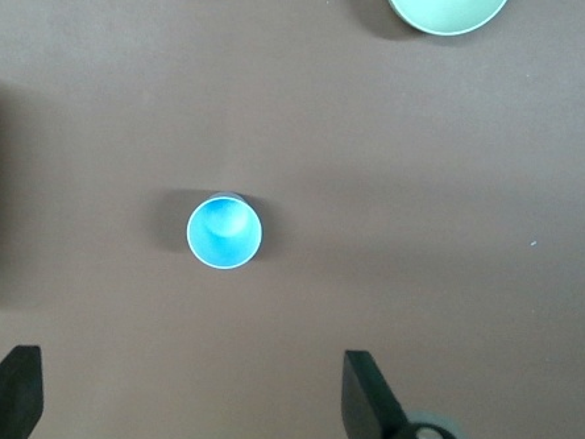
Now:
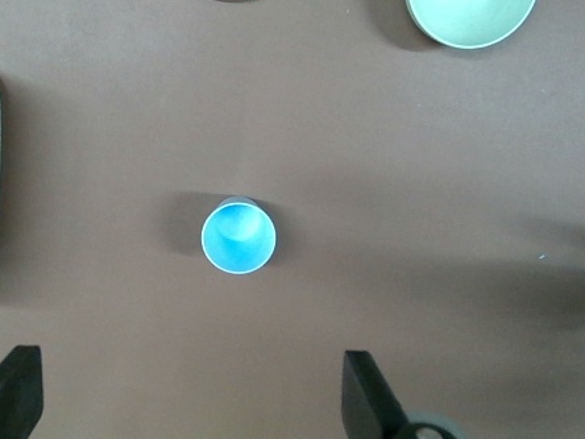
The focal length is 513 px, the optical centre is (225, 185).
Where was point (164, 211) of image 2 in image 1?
[151, 209]
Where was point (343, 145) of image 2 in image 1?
[328, 137]
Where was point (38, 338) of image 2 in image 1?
[33, 338]
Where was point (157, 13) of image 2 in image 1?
[137, 11]
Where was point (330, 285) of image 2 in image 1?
[320, 278]
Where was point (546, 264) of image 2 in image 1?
[537, 251]
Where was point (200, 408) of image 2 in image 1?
[195, 405]
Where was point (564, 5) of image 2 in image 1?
out of view
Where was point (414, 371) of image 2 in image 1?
[408, 362]
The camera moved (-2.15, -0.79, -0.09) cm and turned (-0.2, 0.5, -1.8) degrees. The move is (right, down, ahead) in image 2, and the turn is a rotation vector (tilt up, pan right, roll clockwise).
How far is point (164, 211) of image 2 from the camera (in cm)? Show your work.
In image 1: (151, 209)
Lens distortion: small
With the camera's turn undone = (151, 209) rotated by (0.2, -0.5, 1.8) degrees = (146, 205)
Parallax in x = 146 - 164 = -18 px
Pixels from centre = 146 - 225 = -79 px
Depth = (focal length * move right - pixels from centre * move ahead) / parallax = (513 * (-2.15) - (-79) * (-0.09)) / (-18) = (-1102.95 - 7.11) / (-18) = -1110.06 / (-18) = 61.7 cm
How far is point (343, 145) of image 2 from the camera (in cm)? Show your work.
In image 1: (328, 137)
Lens distortion: small
With the camera's turn undone = (328, 137) rotated by (0.2, -0.5, 1.8) degrees = (325, 138)
Parallax in x = 325 - 343 = -18 px
Pixels from centre = 325 - 225 = 100 px
Depth = (focal length * move right - pixels from centre * move ahead) / parallax = (513 * (-2.15) - 100 * (-0.09)) / (-18) = (-1102.95 - (-9)) / (-18) = -1093.95 / (-18) = 60.8 cm
